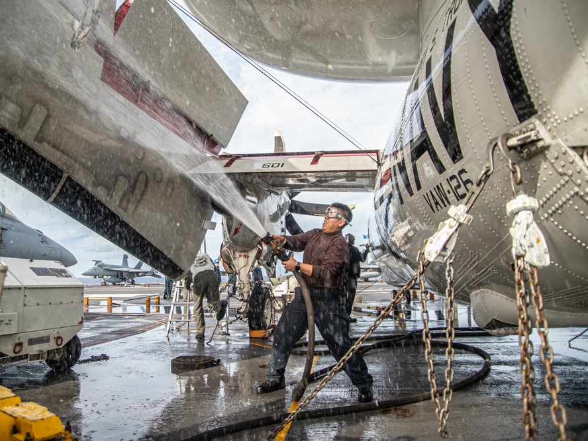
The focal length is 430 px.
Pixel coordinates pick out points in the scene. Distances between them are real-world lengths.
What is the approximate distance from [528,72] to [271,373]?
3.39 meters

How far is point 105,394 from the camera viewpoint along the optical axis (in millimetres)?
4212

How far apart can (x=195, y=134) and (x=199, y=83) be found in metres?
0.79

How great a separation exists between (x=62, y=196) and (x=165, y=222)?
1.41 metres

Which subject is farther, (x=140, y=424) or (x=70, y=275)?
(x=70, y=275)

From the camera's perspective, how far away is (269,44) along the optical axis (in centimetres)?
618

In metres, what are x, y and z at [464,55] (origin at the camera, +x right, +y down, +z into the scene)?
(0.96, -0.94, 2.48)

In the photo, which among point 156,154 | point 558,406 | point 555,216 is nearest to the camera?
point 558,406

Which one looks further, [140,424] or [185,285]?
[185,285]

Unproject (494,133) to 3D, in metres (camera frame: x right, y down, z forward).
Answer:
(1.04, -0.45, 2.27)

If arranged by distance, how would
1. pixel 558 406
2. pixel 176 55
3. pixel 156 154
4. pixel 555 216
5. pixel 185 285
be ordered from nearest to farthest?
pixel 558 406 < pixel 555 216 < pixel 176 55 < pixel 156 154 < pixel 185 285

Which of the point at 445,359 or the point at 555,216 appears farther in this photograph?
the point at 445,359

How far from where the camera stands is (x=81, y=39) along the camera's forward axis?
3.62 metres

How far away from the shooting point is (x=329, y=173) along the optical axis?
7230 millimetres

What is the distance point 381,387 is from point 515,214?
3205mm

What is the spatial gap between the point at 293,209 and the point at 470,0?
10005 mm

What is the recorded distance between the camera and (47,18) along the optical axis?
3.32 metres

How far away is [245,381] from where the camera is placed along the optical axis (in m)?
4.81

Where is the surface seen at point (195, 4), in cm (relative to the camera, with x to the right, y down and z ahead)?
(-126, -275, 549)

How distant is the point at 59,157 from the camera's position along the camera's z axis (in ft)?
14.3

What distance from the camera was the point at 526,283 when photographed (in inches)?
108

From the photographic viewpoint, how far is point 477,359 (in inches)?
235

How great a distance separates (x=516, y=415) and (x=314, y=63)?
17.2 ft
